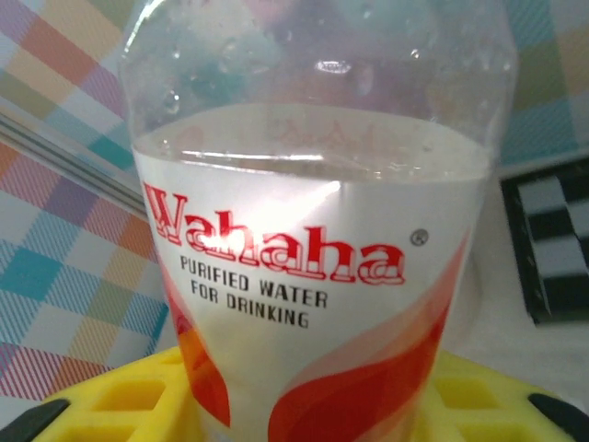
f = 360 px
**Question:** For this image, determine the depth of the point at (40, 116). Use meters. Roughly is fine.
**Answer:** about 0.69 meters

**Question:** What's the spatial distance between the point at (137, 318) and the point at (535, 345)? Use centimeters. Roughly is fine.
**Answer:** about 82 centimeters

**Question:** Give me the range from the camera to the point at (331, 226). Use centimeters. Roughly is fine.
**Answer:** about 5 centimeters

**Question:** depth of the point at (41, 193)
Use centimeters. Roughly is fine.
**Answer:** about 76 centimeters

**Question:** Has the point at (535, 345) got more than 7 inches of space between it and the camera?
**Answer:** yep

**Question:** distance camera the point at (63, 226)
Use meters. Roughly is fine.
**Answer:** about 0.79 meters

